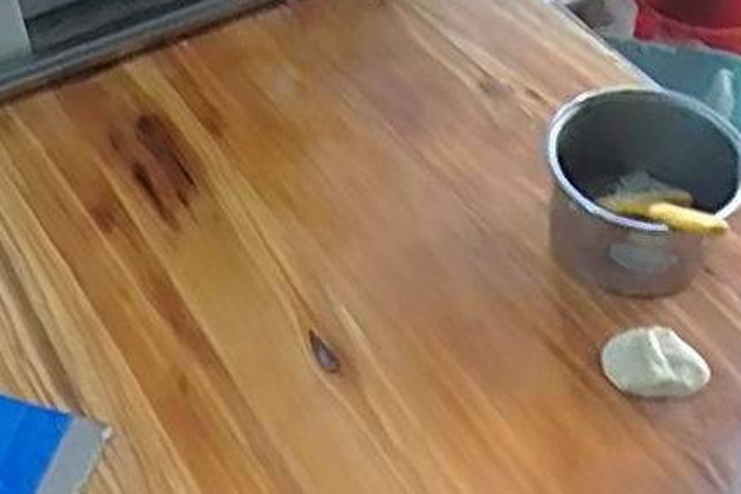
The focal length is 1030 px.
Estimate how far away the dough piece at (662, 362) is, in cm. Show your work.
Opposite edges: (600, 365), (708, 365)
Physical size ≈ 7.3 cm
Apparent size = 708 - 600 = 108 px
Distance from the camera = focal length · physical size / apparent size = 1030 · 7.3 / 108 = 69.6 cm
